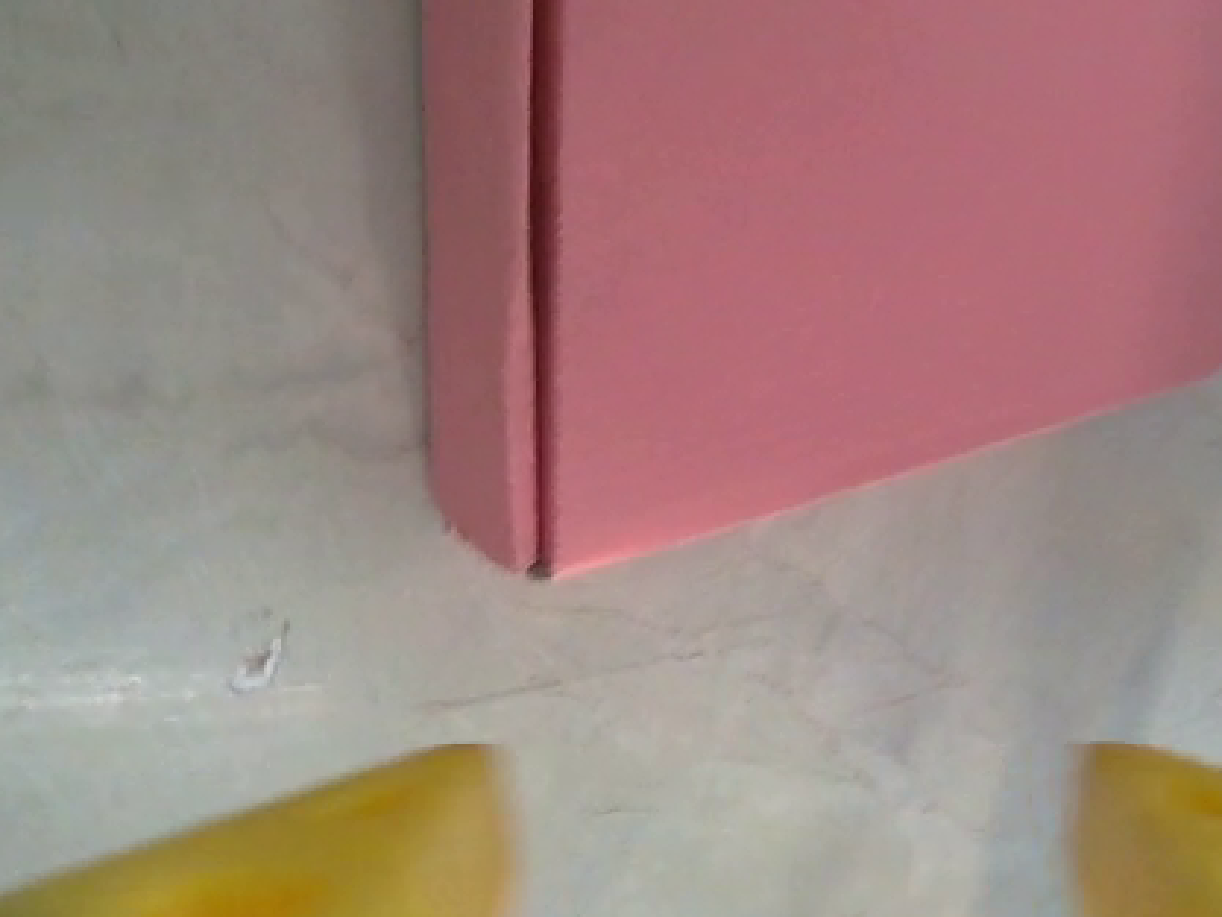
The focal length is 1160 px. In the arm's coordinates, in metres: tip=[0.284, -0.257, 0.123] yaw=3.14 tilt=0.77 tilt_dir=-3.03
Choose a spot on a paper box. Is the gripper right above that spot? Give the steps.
Paper box: pixel (857, 106)
Going straight down, the gripper lands at: (275, 430)
Error right in the image ≈ 0.081 m
Error up in the image ≈ 0.040 m
Image right, in the arm's axes = (cos(yaw), sin(yaw)) = (cos(3.14), sin(3.14)) = (-1.000, 0.002)
Image up, in the arm's axes = (-sin(yaw), cos(yaw)) = (-0.002, -1.000)
Move = error right · image right + error up · image up = 0.081 · (-1.000, 0.002) + 0.040 · (-0.002, -1.000) = (-0.081, -0.040) m
Goal = tip + move = (0.284, -0.257) + (-0.081, -0.040) = (0.203, -0.297) m
Distance to move = √((-0.081)² + (-0.040)²) = 0.090 m
Lined up (within 0.02 m)? 0.090 ≥ 0.02, so no
